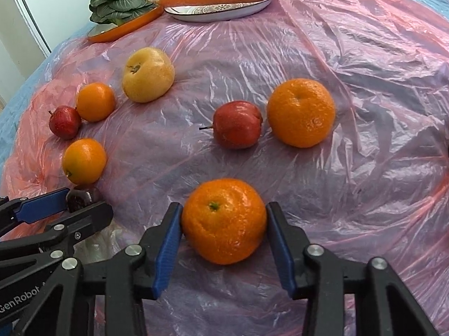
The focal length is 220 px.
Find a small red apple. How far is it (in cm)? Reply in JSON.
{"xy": [237, 121], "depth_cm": 13.3}
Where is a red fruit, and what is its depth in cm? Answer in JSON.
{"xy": [64, 121], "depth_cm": 17.8}
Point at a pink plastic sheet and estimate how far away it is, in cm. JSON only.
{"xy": [374, 190], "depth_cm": 10.7}
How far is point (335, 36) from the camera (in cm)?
18.5
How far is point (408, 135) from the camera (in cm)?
11.6
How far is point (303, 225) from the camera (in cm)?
10.8
